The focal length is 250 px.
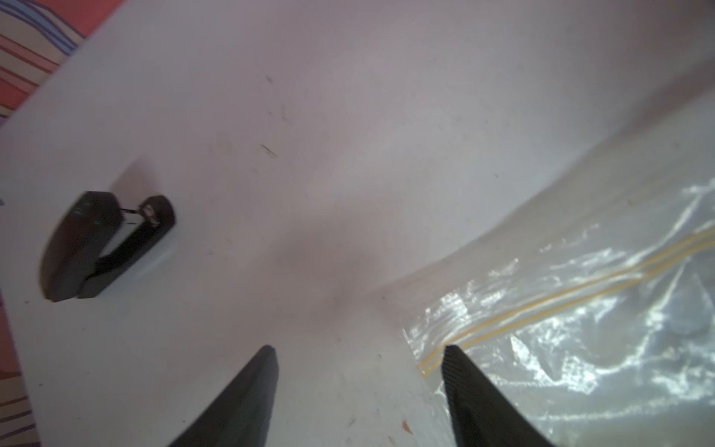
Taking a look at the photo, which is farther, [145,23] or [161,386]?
[145,23]

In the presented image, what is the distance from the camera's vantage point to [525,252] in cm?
14.5

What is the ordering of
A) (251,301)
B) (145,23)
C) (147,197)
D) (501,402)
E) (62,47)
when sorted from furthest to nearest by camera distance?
(62,47), (145,23), (147,197), (251,301), (501,402)

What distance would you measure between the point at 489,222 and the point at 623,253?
0.221 ft

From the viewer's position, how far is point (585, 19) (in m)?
0.148

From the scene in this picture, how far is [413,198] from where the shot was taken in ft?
0.529

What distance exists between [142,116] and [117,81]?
50mm

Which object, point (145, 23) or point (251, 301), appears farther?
point (145, 23)

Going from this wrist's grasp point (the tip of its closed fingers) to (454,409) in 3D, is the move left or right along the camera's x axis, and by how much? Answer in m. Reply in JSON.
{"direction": "right", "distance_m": 0.033}

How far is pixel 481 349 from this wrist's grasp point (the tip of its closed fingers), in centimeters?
9.1

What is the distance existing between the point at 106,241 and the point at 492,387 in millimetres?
235

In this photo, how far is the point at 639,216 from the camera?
0.438 feet

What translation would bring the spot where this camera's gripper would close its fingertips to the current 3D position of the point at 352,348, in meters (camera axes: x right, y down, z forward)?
(-0.004, 0.028, 0.068)

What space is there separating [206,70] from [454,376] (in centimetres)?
26.5

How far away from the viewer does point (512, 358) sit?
0.468ft

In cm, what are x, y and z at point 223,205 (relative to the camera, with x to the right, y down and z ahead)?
(-10.4, -1.0, 19.4)

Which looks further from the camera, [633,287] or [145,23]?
[145,23]

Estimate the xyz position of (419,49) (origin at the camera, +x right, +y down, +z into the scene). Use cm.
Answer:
(4.1, -10.8, 16.9)

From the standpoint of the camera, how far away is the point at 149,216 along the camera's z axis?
191 mm

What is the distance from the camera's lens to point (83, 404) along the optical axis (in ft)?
0.684

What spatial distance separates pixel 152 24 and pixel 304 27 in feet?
0.512

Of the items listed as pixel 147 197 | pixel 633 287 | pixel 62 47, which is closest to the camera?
pixel 633 287

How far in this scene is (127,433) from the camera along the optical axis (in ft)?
0.645

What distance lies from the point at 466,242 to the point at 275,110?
0.163 metres

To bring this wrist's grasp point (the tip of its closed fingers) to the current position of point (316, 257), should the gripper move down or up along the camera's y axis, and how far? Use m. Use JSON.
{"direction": "up", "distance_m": 0.026}

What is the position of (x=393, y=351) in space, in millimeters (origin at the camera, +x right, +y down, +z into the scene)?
(22, 78, 157)

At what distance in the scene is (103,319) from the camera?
0.211 m
